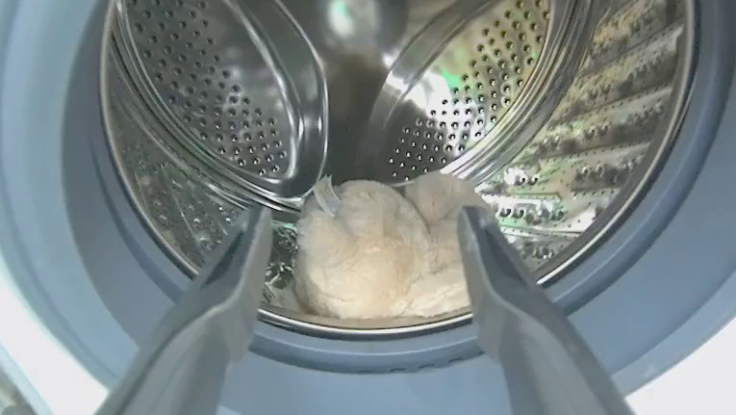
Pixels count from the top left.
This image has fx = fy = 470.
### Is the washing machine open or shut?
The washing machine is open, with the inside of its drum in view.

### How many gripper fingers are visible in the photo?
Two fingers

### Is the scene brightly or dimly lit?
Brightly

### Are the camera and the fluffy beige plush toy near (x=368, y=264) separated by more than 8 inches? (Y/N)
Y

